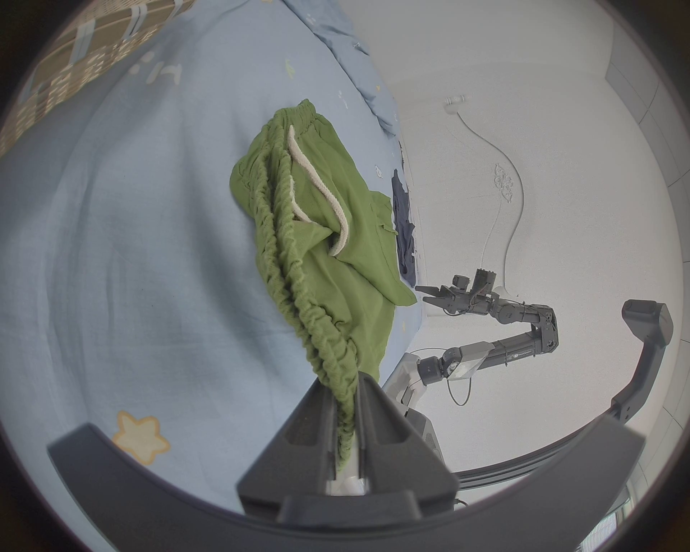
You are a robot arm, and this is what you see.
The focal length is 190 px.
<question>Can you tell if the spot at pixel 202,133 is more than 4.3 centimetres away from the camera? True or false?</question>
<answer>true</answer>
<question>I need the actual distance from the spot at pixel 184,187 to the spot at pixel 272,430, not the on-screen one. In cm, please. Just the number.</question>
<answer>20.7</answer>
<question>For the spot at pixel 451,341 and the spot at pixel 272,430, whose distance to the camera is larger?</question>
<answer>spot at pixel 451,341</answer>
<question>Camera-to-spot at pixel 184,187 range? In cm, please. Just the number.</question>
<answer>9.4</answer>
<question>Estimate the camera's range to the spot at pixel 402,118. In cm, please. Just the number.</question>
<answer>102.0</answer>
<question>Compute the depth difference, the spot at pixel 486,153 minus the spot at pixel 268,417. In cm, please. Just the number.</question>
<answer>63.7</answer>
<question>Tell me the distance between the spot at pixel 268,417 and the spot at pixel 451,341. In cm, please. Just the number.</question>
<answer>94.7</answer>
